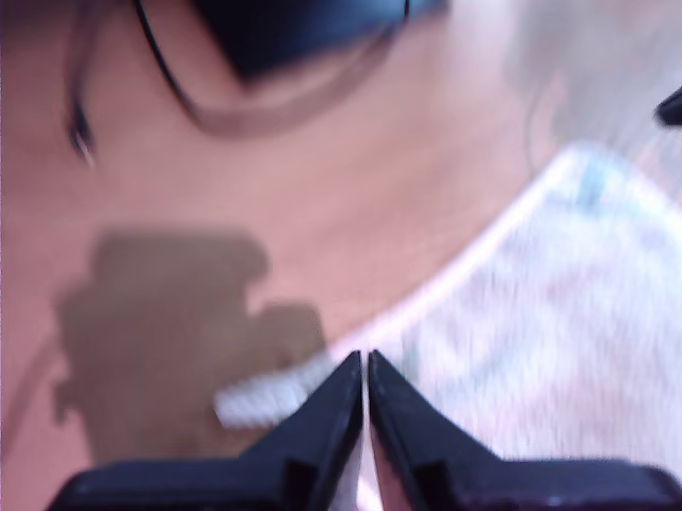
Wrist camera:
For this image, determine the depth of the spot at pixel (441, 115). 34.1 cm
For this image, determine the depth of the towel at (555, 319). 30.4 cm
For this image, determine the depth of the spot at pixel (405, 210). 31.1 cm
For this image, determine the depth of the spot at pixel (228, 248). 28.2 cm
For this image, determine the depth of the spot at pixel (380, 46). 35.2 cm
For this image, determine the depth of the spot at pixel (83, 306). 25.8 cm
